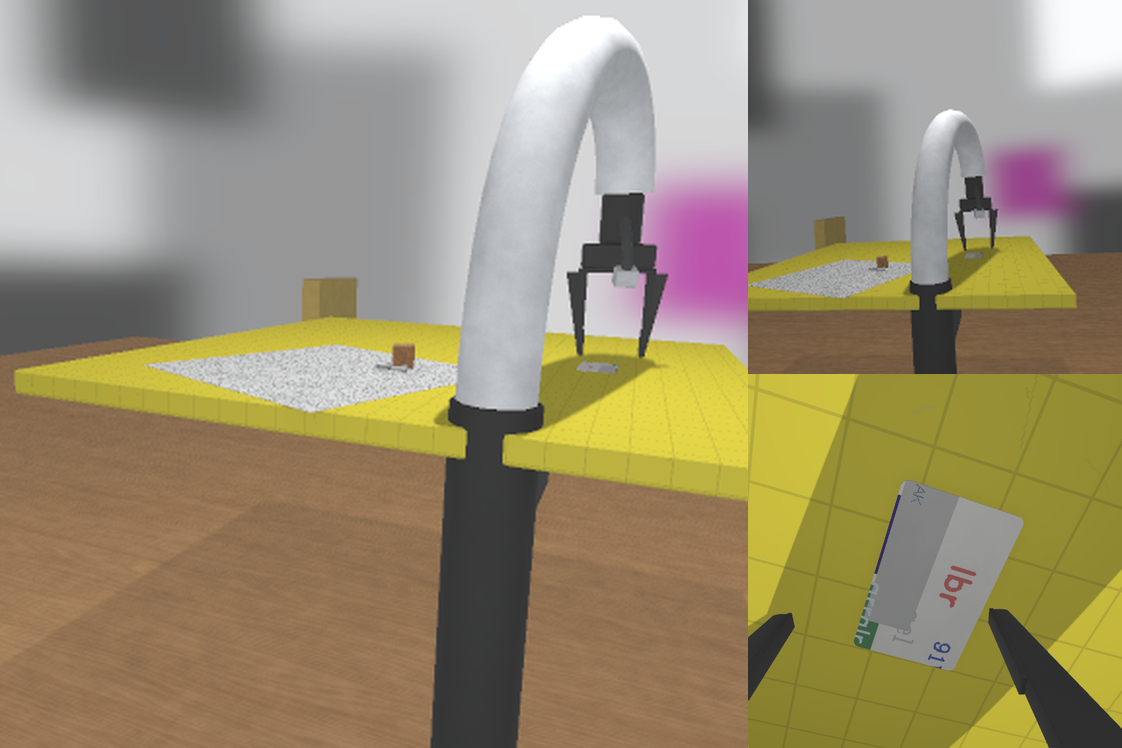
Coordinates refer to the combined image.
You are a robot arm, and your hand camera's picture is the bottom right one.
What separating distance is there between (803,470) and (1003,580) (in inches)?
3.86

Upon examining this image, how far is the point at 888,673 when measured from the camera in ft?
0.51

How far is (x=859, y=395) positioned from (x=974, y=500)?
0.06 meters

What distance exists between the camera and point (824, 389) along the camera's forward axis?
0.341 feet

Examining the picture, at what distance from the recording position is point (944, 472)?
118 mm

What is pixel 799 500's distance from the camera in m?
0.12

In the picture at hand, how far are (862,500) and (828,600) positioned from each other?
0.167 feet

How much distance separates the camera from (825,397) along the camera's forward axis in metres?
0.10

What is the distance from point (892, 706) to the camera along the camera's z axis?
0.16 meters

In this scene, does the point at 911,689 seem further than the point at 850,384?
Yes

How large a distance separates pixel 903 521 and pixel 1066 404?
74 mm

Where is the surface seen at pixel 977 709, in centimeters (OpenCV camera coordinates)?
(2.4, 8.3, 16.8)

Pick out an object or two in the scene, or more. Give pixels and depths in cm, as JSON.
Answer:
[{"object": "card", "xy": [934, 575], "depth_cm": 13.4}]

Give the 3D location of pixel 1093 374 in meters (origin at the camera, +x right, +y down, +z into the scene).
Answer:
(0.056, -0.066, 0.109)

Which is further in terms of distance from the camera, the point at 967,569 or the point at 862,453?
the point at 967,569

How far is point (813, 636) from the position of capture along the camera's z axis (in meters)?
0.14

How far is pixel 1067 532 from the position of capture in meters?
0.13

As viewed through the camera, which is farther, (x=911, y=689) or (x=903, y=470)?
(x=911, y=689)
